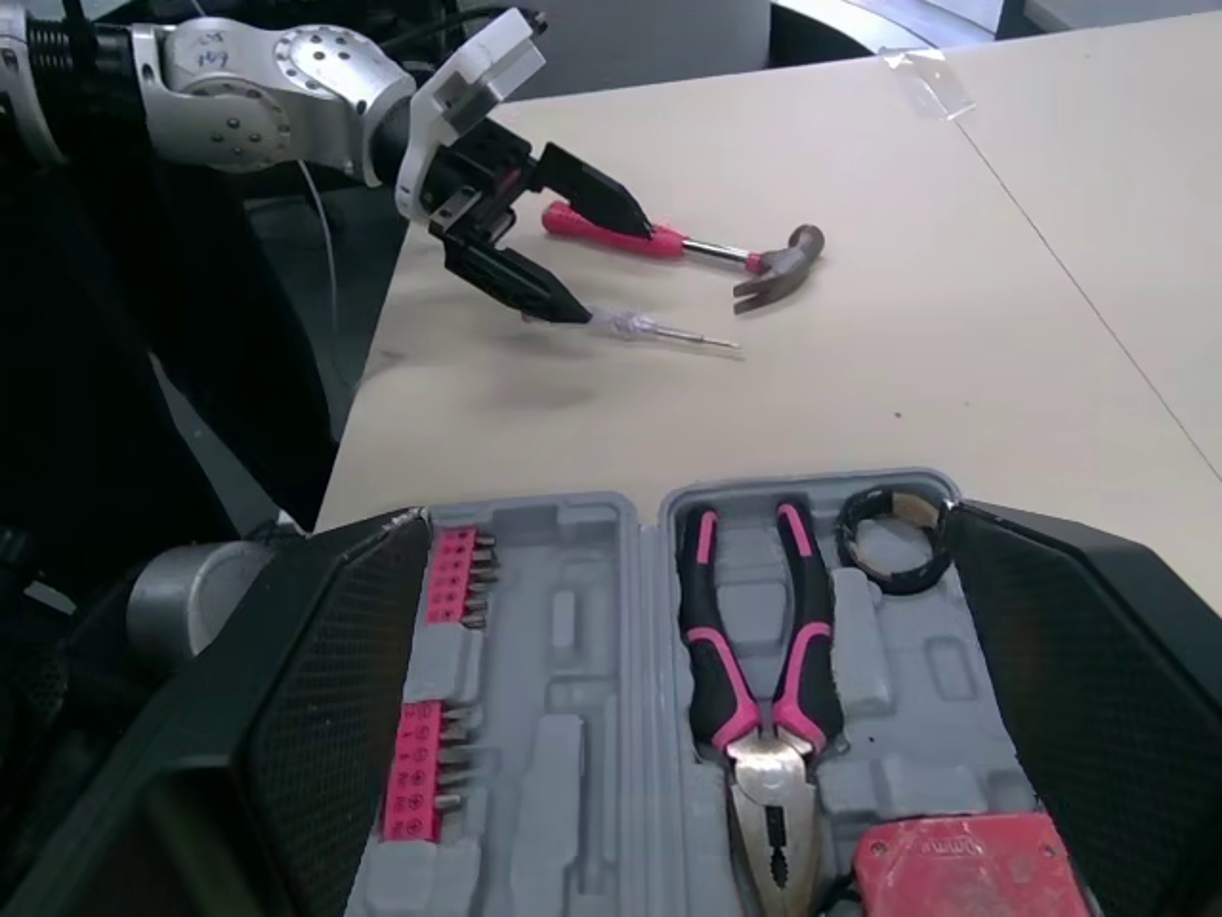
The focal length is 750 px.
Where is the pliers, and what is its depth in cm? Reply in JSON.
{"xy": [774, 807], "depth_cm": 22.6}
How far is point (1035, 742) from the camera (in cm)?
8.1
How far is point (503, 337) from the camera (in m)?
0.43
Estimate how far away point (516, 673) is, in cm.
27.4
